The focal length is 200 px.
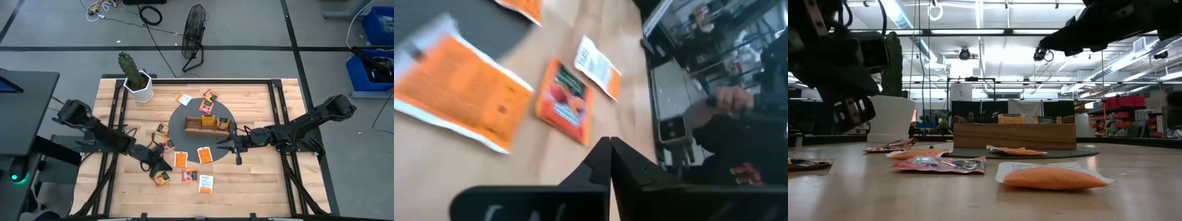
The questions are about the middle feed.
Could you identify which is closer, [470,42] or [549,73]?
[470,42]

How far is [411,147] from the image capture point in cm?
10.4

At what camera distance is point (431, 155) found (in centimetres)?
10.8

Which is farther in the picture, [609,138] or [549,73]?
[549,73]

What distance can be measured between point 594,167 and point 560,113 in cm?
12.3

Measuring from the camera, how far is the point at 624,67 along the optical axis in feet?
1.14

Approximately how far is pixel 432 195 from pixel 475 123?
0.04m

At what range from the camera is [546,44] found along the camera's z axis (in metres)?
0.21

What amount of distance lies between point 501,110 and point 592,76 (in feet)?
0.44

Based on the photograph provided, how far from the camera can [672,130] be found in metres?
0.32

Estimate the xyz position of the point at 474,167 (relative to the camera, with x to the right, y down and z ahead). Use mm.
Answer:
(-71, 35, 122)

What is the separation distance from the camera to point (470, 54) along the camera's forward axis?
0.14 metres

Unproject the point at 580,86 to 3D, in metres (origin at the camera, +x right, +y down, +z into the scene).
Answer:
(-0.012, -0.028, 0.232)

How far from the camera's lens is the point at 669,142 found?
31.1 centimetres

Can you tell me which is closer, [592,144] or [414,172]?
[414,172]

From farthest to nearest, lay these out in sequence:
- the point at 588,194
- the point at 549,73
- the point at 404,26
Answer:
the point at 549,73 > the point at 404,26 > the point at 588,194

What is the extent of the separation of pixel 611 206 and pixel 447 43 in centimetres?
19.5

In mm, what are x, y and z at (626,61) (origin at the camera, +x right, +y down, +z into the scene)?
(64, -89, 366)

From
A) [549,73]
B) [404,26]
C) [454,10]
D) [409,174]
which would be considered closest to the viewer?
[409,174]

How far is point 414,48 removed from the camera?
119mm

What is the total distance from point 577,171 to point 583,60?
20.4 centimetres

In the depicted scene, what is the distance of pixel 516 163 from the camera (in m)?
0.14

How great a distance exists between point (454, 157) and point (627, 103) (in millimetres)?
237
